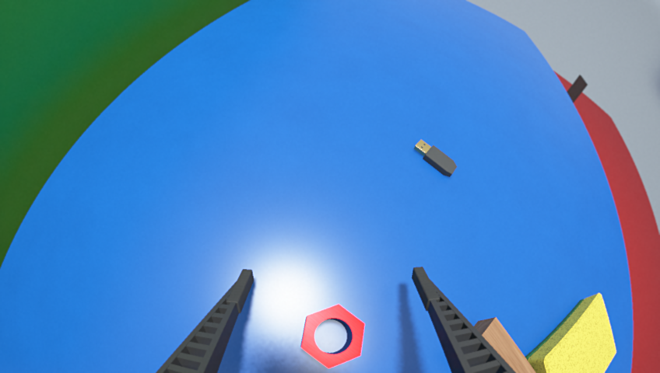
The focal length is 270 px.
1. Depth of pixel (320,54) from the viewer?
11.7 inches
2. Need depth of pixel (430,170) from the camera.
8.6 inches
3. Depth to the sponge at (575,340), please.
4.7 inches
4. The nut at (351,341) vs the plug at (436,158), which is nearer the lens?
The nut
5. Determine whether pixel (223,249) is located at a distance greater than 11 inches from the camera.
No
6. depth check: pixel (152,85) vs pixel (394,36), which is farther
Pixel (394,36)
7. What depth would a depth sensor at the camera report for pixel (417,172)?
8.5 inches
